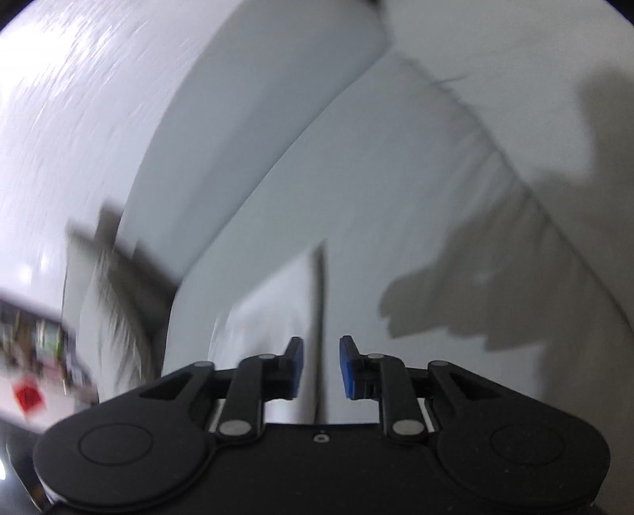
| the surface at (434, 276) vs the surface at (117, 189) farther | the surface at (117, 189) |
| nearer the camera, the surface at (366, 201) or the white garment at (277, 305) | the surface at (366, 201) |
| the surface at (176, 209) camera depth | 61.3cm |
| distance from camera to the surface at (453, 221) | 17.6cm |
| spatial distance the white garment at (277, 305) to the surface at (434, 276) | 18.3cm |
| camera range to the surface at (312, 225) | 31.6cm |
